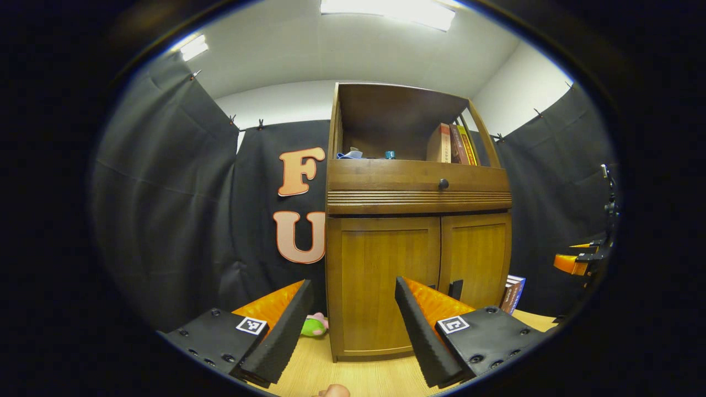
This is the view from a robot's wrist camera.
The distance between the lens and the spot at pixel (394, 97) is 64.5 centimetres.
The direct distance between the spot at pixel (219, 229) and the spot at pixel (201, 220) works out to 12.9 centimetres.
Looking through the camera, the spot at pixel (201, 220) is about 58.4 centimetres away.
